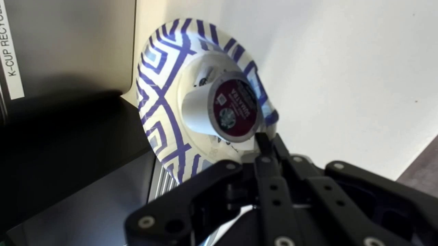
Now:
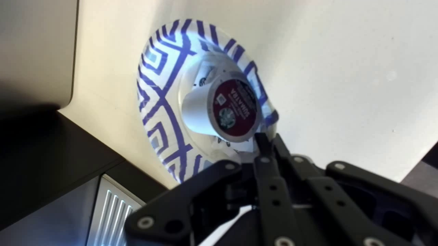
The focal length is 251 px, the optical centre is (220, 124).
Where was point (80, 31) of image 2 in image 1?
[135, 28]
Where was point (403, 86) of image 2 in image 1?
[424, 58]
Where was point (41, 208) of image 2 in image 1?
[113, 171]
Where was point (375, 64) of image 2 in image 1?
[396, 40]
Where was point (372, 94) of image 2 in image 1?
[394, 68]
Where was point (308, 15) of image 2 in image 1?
out of view
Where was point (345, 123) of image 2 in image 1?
[369, 96]
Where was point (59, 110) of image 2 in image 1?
[121, 96]
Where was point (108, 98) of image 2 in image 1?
hidden
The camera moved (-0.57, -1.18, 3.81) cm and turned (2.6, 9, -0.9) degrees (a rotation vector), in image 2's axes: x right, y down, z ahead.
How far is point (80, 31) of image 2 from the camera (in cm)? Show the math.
Same point in image 1: (135, 28)
Lens distortion: small
Without the rotation = (135, 28) rotated by (-2.6, -9, 0.9) degrees = (92, 33)
Disparity in x = 92 − 80 = 12 px
Pixels from centre = 92 − 220 = -128 px
Depth = (focal length × move right − pixels from centre × move ahead) ÷ disparity = (251 × (-0.57) − (-128) × 3.81) ÷ 12 = (-143.07 − (-487.68)) ÷ 12 = 344.61 ÷ 12 = 28.7 cm
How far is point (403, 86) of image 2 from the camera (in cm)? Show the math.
Same point in image 1: (424, 58)
Lens distortion: small
Without the rotation = (424, 58) rotated by (-2.6, -9, 0.9) degrees = (365, 79)
Disparity in x = 365 − 403 = -38 px
Pixels from centre = 365 − 220 = 145 px
Depth = (focal length × move right − pixels from centre × move ahead) ÷ disparity = (251 × (-0.57) − 145 × 3.81) ÷ (-38) = (-143.07 − 552.45) ÷ (-38) = -695.52 ÷ (-38) = 18.3 cm
